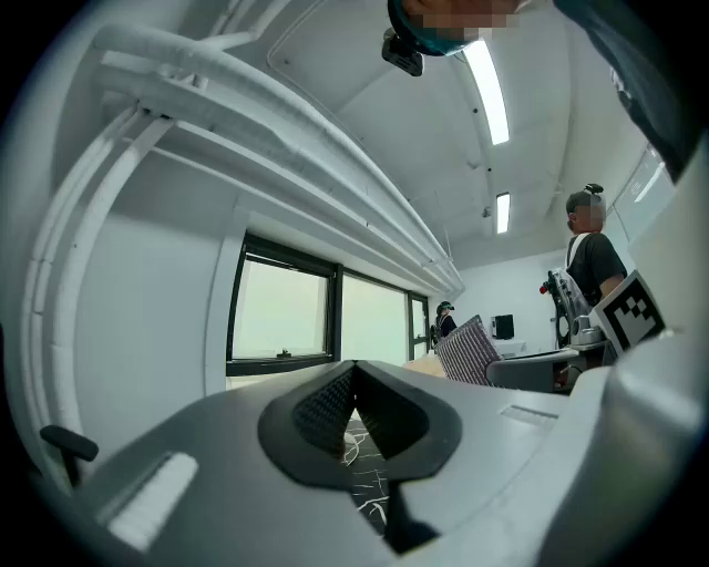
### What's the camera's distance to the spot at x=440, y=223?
10.7 feet.

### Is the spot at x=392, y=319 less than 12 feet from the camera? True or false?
True.

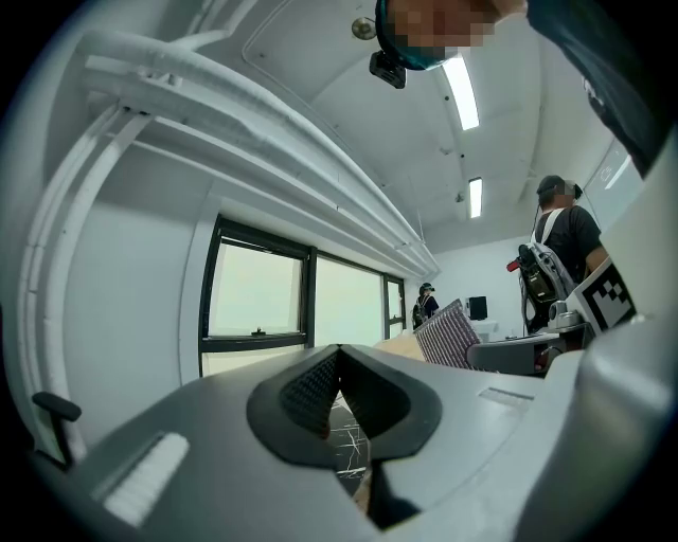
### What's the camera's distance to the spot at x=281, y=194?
3.7 feet.

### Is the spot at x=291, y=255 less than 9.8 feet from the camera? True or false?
True.

